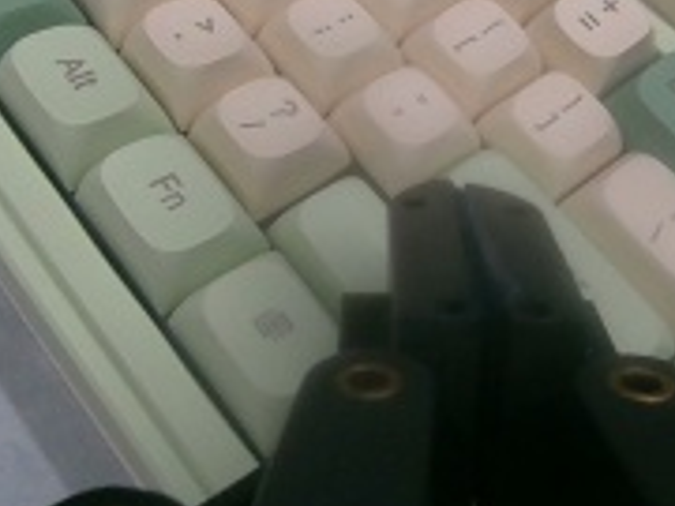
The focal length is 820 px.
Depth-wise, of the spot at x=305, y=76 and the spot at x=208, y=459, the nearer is the spot at x=208, y=459.
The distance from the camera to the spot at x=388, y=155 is 0.12 m.
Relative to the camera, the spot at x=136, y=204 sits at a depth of 0.11 m.
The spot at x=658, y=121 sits 0.12 m from the camera.
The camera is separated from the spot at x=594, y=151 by 0.12 m.
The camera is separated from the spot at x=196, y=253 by 0.11 m.
